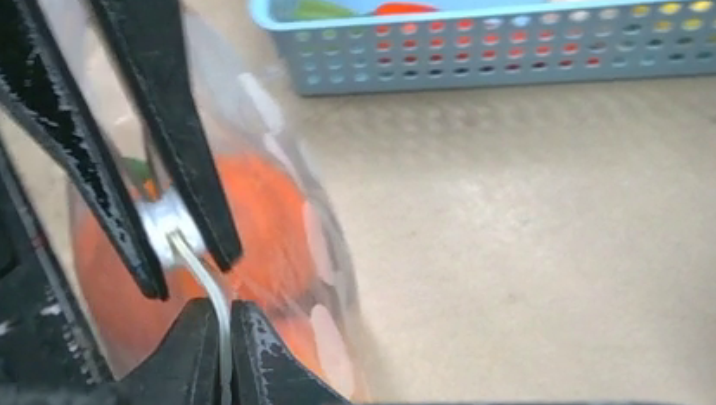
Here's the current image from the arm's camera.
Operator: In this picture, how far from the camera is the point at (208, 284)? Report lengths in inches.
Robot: Around 5.6 in.
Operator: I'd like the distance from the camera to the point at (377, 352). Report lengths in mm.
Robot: Around 414 mm.
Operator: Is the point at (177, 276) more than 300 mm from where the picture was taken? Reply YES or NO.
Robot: NO.
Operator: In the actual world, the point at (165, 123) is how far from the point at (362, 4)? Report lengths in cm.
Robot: Around 40.9 cm.
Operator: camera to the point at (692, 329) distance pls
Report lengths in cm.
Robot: Around 41.0 cm.
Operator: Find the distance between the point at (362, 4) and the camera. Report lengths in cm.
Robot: Around 51.7 cm.
